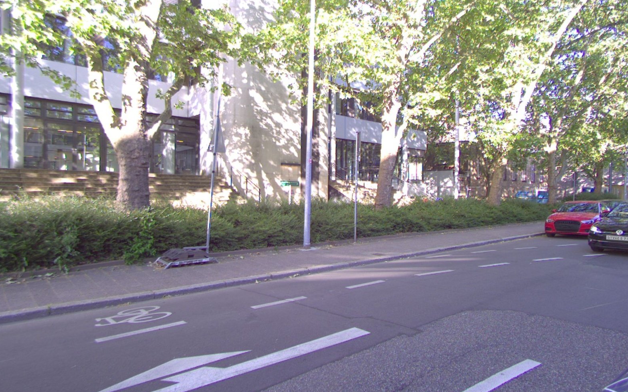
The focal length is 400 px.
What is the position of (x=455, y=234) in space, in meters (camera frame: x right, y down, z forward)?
(5.13, 1.33, 14.66)

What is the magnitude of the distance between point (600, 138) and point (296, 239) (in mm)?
30887

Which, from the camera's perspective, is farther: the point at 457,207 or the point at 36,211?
the point at 457,207

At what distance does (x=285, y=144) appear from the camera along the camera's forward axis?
20.4 m

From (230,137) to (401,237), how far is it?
987cm

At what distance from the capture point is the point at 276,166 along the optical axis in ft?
65.6

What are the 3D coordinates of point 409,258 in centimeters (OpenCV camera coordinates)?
(237, 148, 997)

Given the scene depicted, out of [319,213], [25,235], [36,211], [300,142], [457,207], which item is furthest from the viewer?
[300,142]

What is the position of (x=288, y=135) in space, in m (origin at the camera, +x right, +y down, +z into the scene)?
(-1.34, -3.01, 20.51)

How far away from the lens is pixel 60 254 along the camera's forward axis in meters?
6.91

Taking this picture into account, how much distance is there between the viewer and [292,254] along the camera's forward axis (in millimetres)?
9503

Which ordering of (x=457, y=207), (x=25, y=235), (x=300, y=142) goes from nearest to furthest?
(x=25, y=235) → (x=457, y=207) → (x=300, y=142)

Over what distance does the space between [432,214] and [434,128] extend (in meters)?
29.8

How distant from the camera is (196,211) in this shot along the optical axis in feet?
32.4

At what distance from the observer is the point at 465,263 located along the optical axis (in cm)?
904

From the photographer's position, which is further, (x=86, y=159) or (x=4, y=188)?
(x=86, y=159)

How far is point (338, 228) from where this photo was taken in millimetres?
11756

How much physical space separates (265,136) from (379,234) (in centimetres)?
902

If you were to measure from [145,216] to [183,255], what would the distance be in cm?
121

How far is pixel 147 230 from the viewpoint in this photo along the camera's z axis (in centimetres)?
794

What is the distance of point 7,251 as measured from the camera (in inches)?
252

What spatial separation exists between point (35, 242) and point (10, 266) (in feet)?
1.67
